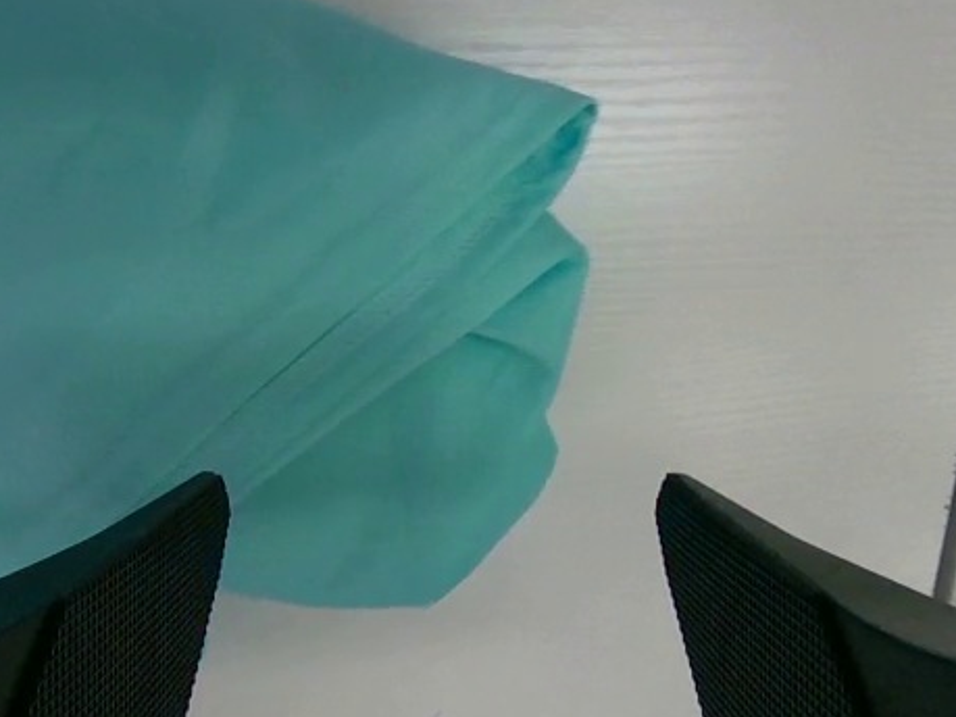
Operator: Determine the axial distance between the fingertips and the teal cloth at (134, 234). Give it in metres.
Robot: 0.087 metres
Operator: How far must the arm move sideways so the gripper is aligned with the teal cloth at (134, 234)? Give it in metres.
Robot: Left 0.080 metres
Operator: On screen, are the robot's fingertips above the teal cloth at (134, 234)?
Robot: No
